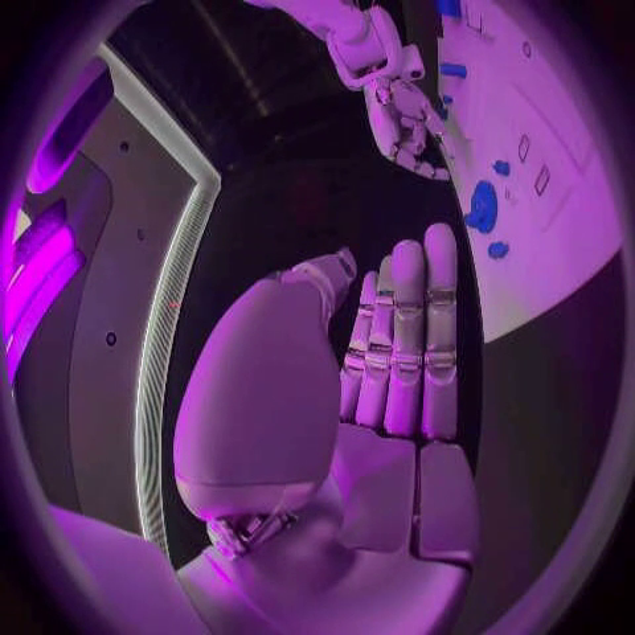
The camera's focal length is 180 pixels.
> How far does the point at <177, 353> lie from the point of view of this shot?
Approximately 1007 mm.
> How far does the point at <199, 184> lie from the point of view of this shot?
Approximately 1342 mm.
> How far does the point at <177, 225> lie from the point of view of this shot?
Approximately 1186 mm.
